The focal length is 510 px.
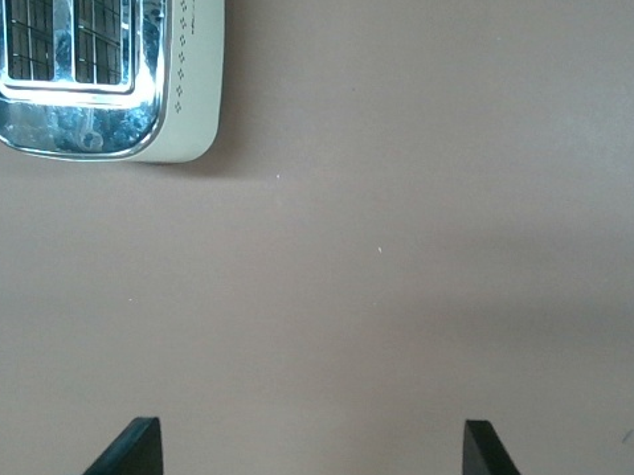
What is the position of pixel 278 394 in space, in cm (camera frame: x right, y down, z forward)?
(-4.6, 18.9, 60.9)

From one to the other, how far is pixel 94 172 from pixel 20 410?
0.312 m

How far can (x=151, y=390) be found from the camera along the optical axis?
2.040 feet

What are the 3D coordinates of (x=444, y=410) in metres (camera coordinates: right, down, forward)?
(0.151, 0.207, 0.596)

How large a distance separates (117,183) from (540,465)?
599 millimetres

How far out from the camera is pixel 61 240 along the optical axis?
0.606 metres

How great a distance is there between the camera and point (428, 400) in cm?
59.5

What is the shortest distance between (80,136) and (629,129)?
53.8cm

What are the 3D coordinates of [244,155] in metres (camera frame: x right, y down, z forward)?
(-0.080, -0.090, 0.576)

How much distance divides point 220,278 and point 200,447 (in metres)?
0.216

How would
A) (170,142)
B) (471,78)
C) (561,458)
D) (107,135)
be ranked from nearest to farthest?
(107,135) → (170,142) → (471,78) → (561,458)

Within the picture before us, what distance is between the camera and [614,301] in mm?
562

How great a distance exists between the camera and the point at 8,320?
62.4 cm

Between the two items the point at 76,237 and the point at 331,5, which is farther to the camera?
the point at 76,237

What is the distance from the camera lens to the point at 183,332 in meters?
0.609

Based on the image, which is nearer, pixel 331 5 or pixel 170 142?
pixel 170 142

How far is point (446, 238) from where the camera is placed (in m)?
0.569

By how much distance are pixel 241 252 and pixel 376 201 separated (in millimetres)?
163

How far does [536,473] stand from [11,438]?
0.650m

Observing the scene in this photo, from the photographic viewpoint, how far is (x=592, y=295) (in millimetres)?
564

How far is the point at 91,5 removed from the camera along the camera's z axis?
0.418 meters

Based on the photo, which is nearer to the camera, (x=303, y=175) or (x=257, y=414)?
(x=303, y=175)

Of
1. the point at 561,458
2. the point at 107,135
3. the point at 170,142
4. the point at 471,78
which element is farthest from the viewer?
the point at 561,458
